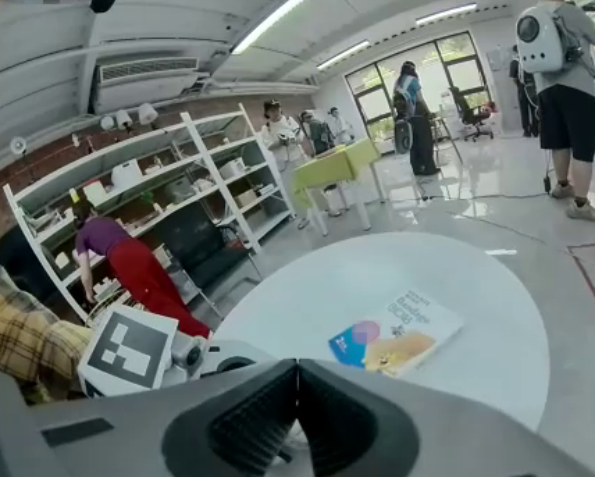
> Guess how far the point at [409, 132] is from the lens. Tell me briefly.
Somewhere near 2.44 m.
> Report the point-to-point distance between the point at [444, 280] and the point at [357, 230]. Tell me briefly.
I'd say 1.88 m.
> dist the point at [225, 117] to the point at [310, 262]? Tell me briefly.
Just about 2.94 m.
> Seen from the camera, which is farther off, the point at [225, 117] or the point at [310, 262]? Tell me briefly.
Probably the point at [225, 117].
> Depth of the point at [444, 280] from the viewer? Tell me briefly.
The camera is 0.26 m from the point at [444, 280].
